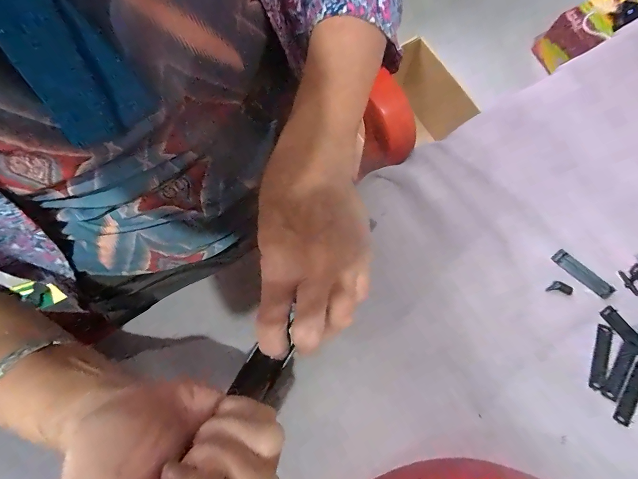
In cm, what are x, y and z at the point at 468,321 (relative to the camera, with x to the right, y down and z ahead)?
(11.3, 6.2, 25.1)

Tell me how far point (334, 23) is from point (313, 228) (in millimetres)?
153

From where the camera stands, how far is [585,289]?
25.0cm

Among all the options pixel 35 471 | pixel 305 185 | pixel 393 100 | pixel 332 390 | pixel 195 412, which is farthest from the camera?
pixel 35 471

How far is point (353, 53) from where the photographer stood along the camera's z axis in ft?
0.788

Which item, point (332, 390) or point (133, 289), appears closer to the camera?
point (332, 390)

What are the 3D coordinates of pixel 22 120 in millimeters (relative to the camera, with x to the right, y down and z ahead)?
(-151, -61, 168)

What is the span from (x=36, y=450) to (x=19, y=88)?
442 millimetres

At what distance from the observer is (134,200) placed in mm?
254

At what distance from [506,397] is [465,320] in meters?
0.058

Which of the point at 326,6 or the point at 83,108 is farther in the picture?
the point at 326,6

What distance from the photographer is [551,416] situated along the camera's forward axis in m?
0.231

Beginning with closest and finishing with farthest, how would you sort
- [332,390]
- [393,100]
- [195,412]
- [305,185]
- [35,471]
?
[195,412] → [305,185] → [332,390] → [393,100] → [35,471]

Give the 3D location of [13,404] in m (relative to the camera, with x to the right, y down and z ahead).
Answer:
(-0.152, 0.082, 0.165)

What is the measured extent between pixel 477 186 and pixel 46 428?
0.309 meters

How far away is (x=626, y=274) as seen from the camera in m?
0.252

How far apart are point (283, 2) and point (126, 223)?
0.677ft

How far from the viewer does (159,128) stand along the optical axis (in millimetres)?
211

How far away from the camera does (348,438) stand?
0.228 meters

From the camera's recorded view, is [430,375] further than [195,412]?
Yes

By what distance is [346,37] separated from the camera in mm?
236

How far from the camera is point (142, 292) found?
1.117 ft

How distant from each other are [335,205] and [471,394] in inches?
6.63
